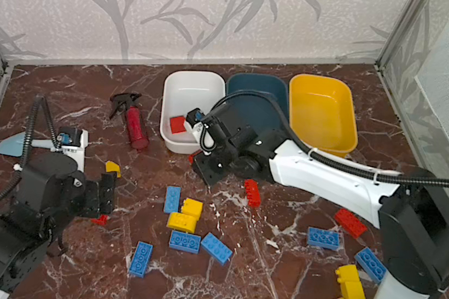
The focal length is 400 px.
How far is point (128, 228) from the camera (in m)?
0.90
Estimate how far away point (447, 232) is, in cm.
49.3
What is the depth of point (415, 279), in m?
0.48
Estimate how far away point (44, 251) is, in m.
0.52
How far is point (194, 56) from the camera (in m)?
1.27
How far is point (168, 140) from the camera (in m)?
0.98
